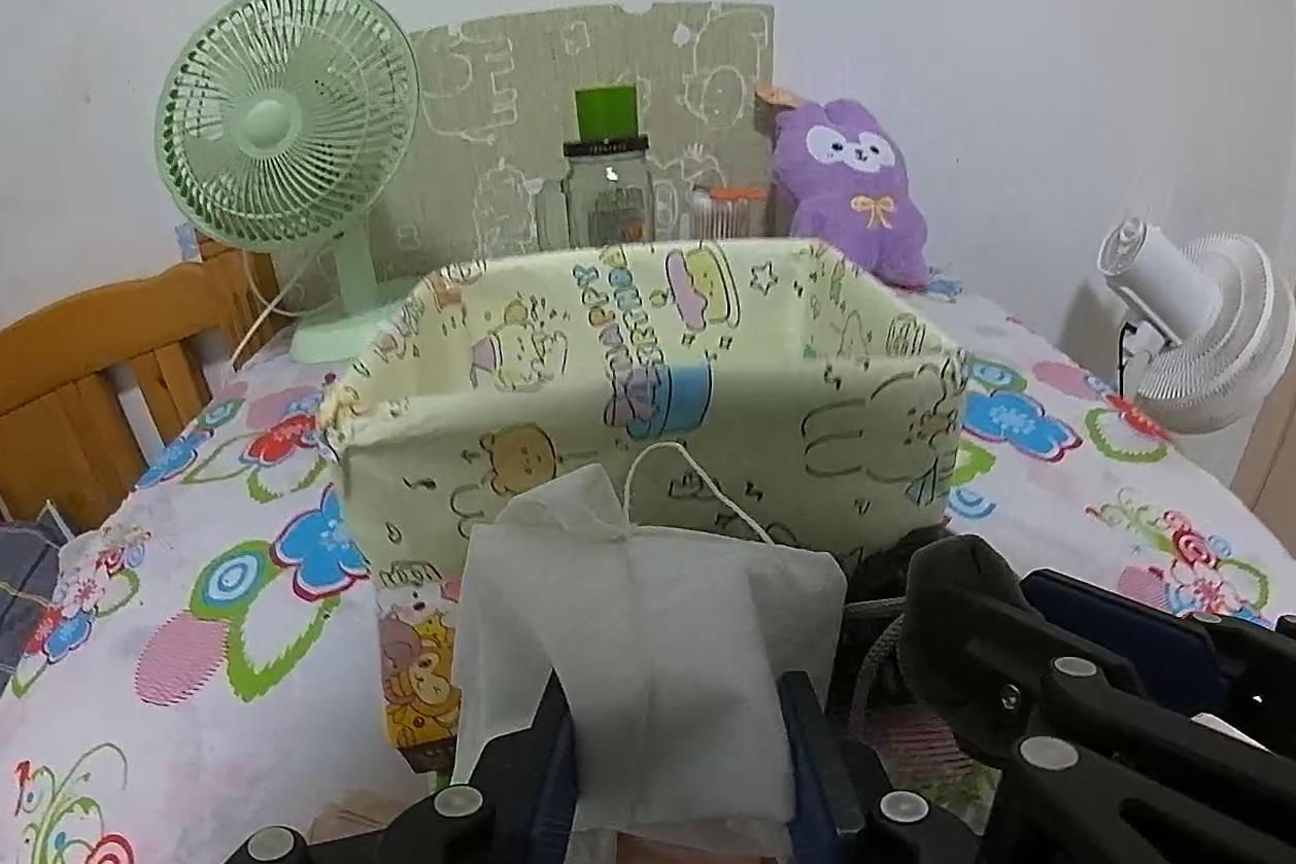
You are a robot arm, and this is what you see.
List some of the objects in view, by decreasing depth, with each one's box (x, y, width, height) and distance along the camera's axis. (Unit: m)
1. purple plush toy: [773, 94, 155, 194], 0.507 m
2. glass jar: [537, 135, 118, 114], 0.473 m

